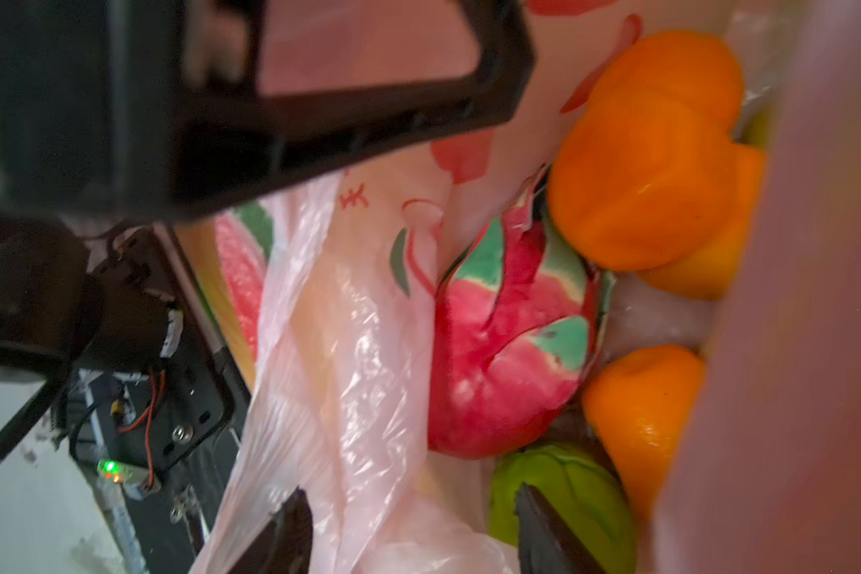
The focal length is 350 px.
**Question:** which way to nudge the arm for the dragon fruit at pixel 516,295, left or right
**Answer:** right

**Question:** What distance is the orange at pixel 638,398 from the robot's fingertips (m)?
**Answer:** 0.110

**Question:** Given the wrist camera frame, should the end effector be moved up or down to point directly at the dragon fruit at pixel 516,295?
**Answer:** up

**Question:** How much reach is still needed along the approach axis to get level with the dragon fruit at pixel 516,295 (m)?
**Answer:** 0.076

